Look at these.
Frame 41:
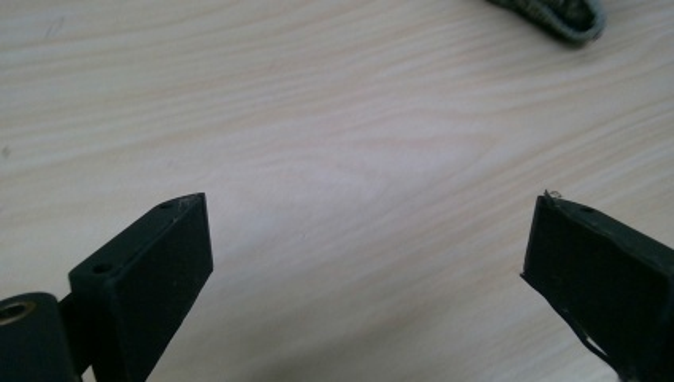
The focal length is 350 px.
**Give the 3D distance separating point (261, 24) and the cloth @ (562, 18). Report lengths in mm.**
170

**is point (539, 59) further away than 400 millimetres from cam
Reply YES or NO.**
NO

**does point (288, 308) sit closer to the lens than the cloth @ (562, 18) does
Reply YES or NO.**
YES

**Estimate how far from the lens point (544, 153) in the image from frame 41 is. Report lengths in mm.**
163

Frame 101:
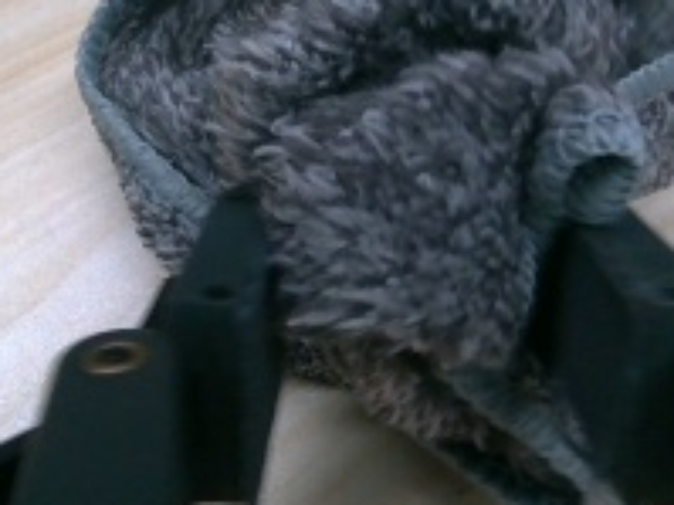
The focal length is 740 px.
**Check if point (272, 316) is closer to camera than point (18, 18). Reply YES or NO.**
YES

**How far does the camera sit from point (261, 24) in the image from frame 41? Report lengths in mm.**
195

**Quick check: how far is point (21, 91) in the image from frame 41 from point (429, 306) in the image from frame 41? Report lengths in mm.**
209

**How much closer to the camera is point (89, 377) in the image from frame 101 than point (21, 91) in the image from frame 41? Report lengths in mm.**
95

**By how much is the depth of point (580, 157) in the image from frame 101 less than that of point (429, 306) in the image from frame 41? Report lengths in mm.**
51

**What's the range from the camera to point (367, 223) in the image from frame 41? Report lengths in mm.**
141

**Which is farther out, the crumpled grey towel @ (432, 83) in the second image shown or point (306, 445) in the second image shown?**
point (306, 445) in the second image shown

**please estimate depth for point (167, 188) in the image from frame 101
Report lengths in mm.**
116

